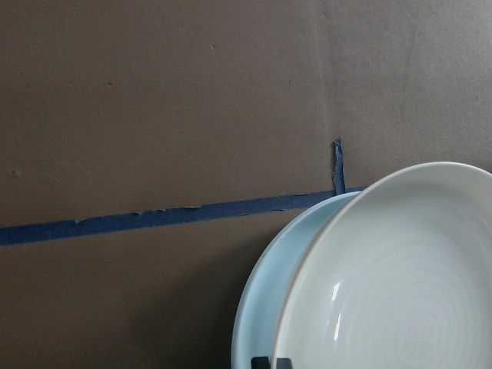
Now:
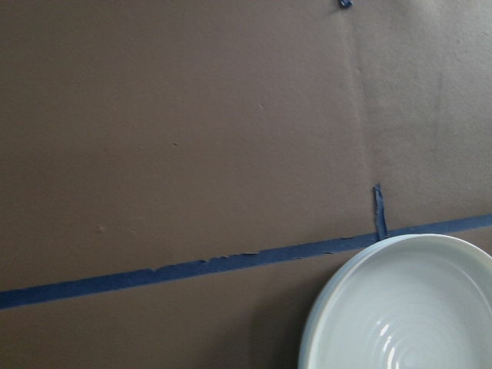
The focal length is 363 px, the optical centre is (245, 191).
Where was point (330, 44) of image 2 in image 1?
out of view
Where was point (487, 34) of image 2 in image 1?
out of view
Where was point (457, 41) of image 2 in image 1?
out of view
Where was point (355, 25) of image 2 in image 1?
out of view
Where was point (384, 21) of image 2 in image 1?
out of view
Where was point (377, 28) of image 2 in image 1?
out of view
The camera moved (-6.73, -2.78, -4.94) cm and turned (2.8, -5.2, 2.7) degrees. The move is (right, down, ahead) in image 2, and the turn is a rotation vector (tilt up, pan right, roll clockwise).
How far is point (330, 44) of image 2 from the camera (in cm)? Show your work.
In image 1: out of view, so can't triangulate
Depth by eye ≈ 29.2 cm
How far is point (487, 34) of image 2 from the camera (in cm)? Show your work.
In image 1: out of view, so can't triangulate
Depth by eye ≈ 32.0 cm
